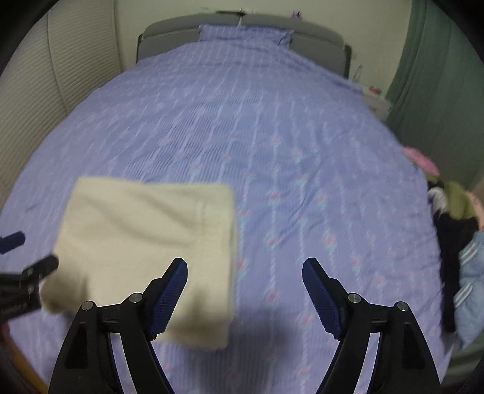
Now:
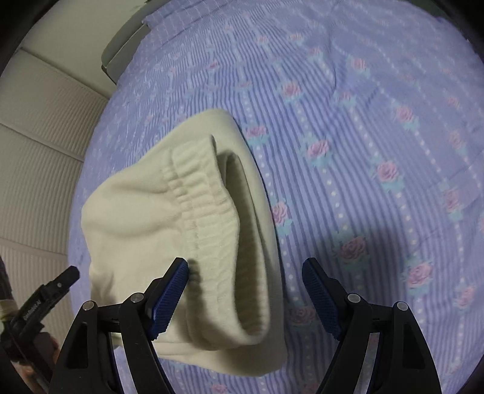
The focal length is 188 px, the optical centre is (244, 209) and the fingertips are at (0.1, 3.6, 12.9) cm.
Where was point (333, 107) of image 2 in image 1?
[292, 220]
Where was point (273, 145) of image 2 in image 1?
[252, 226]
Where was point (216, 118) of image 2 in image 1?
[229, 194]
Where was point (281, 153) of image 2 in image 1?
[254, 233]
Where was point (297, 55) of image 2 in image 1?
[291, 172]
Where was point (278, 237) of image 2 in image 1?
[236, 278]
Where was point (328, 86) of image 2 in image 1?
[297, 206]
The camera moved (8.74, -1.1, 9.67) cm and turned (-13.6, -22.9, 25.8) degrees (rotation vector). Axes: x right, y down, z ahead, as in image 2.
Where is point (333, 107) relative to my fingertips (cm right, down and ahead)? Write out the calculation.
Match in image 1: (292, 220)
Lens distortion: too large to triangulate
Estimated depth ≈ 13.6 cm
Right of the camera ≈ 7.9 cm
Down from the camera ≈ -9.1 cm
From the fingertips = (right, down, depth) - fingertips = (7.9, -9.1, 13.6) - (0.1, 3.6, 12.9) = (7.8, -12.7, 0.7) cm
Would the fingertips close on that exact spot? no
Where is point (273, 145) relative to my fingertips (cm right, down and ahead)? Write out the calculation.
Match in image 1: (252, 226)
Lens distortion: small
Without the rotation = (252, 226) rotated by (13.6, 22.9, -25.8) degrees = (328, 157)
Parallax in x = 328 - 273 = 55 px
Pixels from centre = 328 - 244 = 84 px
Depth = (focal length · move right - pixels from centre · move ahead) / parallax = (188 · 8.74 - 84 · 9.67) / 55 = (1643.12 - 812.28) / 55 = 830.84 / 55 = 15.1 cm
Right of the camera ≈ 2.4 cm
Down from the camera ≈ -5.4 cm
From the fingertips = (right, down, depth) - fingertips = (2.4, -5.4, 15.1) - (0.1, 3.6, 12.9) = (2.3, -9.0, 2.2) cm
Would the fingertips close on that exact spot? no
